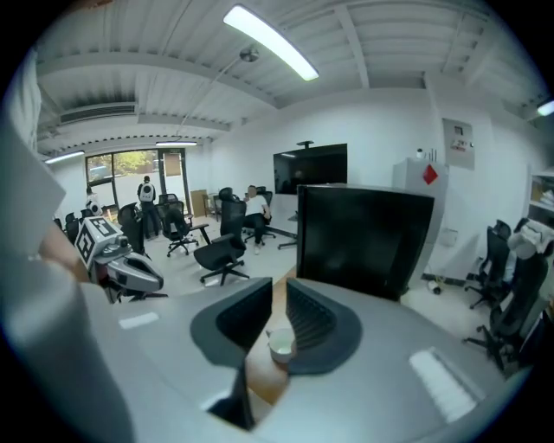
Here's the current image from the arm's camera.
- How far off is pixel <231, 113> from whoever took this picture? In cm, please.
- 262.7cm.
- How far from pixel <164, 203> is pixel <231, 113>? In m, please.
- 2.623m.
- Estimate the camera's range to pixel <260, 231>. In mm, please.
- 2215mm.
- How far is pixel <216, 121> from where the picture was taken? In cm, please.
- 294.2cm.
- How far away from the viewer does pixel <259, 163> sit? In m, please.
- 2.858m.
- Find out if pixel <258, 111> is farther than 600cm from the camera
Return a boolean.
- False
